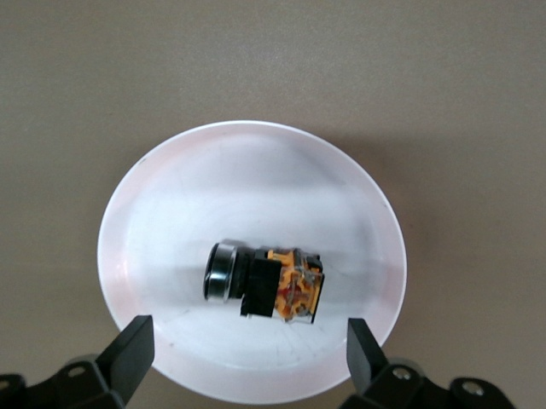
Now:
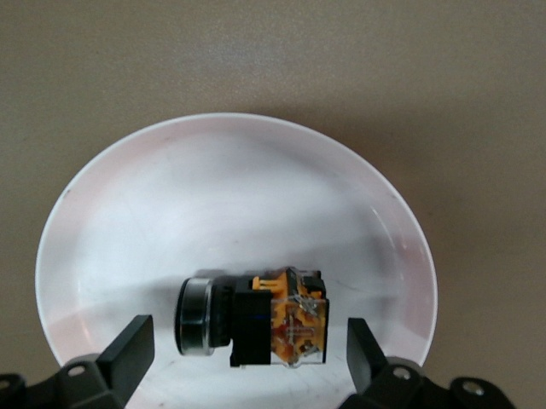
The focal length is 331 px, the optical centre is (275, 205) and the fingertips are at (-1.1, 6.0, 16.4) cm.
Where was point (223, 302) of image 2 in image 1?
[243, 264]
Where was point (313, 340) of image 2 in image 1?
[307, 304]
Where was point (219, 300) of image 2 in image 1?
[241, 263]
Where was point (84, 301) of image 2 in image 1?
[130, 249]
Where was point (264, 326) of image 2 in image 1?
[272, 287]
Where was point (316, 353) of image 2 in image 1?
[308, 315]
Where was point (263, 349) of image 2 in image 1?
[268, 305]
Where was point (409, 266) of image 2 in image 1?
[388, 262]
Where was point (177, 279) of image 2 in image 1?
[206, 243]
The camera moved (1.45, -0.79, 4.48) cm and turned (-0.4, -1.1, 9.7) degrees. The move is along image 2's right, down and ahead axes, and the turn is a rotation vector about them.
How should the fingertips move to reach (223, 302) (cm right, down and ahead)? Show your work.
Same point in image 1: (243, 264)
Lens distortion: small
Corrected for the turn = (243, 264) rotated by (0.4, 1.1, -9.7) degrees = (260, 266)
Shift in x = 260 - 223 = 37 px
Pixels from centre = 260 - 275 = -15 px
Depth = (focal length * move right - pixels from centre * move ahead) / shift = (331 * 1.45 - (-15) * 4.48) / 37 = (479.95 - (-67.2)) / 37 = 547.15 / 37 = 14.8 cm
Right of the camera = (x - centre x) * depth / focal length = (223 - 275) * 14.8 / 331 = -2.3 cm
Down from the camera = (y - centre y) * depth / focal length = (302 - 205) * 14.8 / 331 = 4.3 cm
Offset = (right, down, depth) - fingertips = (-2.3, 4.3, 14.8) - (-1.1, 6.0, 16.4) = (-1.2, -1.7, -1.6) cm
Between the fingers? no
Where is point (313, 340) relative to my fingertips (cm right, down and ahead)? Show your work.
Same point in image 1: (307, 304)
Lens distortion: small
Corrected for the turn = (307, 304) rotated by (0.4, 1.1, -9.7) degrees = (329, 294)
Shift in y = 294 - 340 = -46 px
Pixels from centre = 294 - 205 = 89 px
Depth = (focal length * move down - pixels from centre * move ahead) / shift = (331 * (-0.79) - 89 * 4.48) / (-46) = (-261.49 - 398.72) / (-46) = -660.21 / (-46) = 14.4 cm
Right of the camera = (x - centre x) * depth / focal length = (313 - 275) * 14.4 / 331 = 1.7 cm
Down from the camera = (y - centre y) * depth / focal length = (340 - 205) * 14.4 / 331 = 5.9 cm
Offset = (right, down, depth) - fingertips = (1.7, 5.9, 14.4) - (-1.1, 6.0, 16.4) = (2.8, -0.1, -2.0) cm
Between the fingers? maybe
